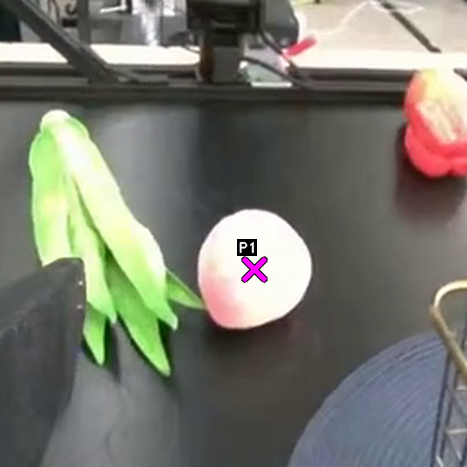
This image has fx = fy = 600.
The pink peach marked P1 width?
About 7.7 cm.
